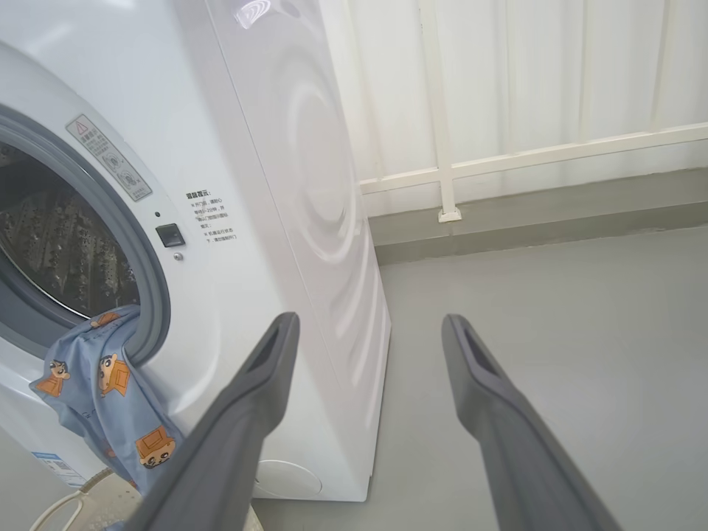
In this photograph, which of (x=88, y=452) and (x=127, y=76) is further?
(x=88, y=452)

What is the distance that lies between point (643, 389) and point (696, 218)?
0.683 m

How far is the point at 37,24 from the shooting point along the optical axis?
0.859 ft

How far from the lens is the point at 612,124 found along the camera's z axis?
3.482 ft

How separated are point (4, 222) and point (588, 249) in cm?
125.3

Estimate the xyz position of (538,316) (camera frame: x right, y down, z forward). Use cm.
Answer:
(41.9, 11.4, 80.6)

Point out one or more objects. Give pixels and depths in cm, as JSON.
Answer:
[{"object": "white panelled wall", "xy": [552, 66], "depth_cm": 101.9}, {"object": "slim upright post", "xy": [435, 110], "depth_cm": 108.7}, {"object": "low grey step", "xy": [589, 211], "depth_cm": 104.5}, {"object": "cream horizontal rail", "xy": [589, 147], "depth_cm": 107.6}]

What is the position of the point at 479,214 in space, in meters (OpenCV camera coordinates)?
(0.413, -0.167, 1.200)

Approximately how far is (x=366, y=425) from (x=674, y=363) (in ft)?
1.823

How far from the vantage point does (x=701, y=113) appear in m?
1.003

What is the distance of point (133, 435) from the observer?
1.405ft

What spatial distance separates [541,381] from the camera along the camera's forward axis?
0.643 meters

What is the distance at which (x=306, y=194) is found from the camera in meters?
0.429

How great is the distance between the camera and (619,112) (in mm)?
1044

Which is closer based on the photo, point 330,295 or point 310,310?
point 310,310

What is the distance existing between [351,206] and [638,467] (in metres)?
0.580

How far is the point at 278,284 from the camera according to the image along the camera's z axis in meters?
0.343

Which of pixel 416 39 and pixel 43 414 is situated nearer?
pixel 43 414
